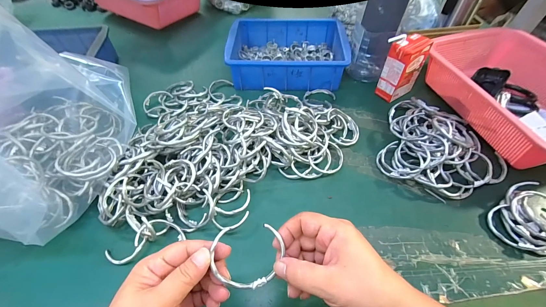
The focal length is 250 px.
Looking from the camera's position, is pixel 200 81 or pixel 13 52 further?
pixel 200 81

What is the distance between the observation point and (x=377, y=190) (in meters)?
0.38

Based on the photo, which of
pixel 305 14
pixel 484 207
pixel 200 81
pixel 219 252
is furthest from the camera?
pixel 305 14

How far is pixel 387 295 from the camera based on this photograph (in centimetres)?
18.9

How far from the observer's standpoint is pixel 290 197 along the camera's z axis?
14.96 inches

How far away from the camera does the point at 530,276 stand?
307 millimetres

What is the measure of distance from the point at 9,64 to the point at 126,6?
14.19 inches

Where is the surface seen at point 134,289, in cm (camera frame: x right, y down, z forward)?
(-10.8, 10.6, 19.4)

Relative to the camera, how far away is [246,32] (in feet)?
1.93

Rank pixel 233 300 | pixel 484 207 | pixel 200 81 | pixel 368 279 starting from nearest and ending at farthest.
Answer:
pixel 368 279 < pixel 233 300 < pixel 484 207 < pixel 200 81

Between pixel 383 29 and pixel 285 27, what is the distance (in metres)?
0.21

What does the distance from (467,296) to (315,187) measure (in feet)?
0.73

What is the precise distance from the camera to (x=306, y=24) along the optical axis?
572mm

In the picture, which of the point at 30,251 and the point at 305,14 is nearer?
the point at 30,251

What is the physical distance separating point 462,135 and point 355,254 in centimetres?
33.8

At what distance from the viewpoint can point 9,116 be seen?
401 mm

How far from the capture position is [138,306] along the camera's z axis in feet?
0.60

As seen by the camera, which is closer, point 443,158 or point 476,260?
point 476,260

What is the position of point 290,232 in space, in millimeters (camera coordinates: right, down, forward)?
(16, 75, 235)

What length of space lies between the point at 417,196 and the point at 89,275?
457 mm

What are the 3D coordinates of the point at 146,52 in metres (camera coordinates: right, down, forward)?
(-0.320, -0.256, 0.633)

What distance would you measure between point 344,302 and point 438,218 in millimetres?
243

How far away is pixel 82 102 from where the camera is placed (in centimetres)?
44.8
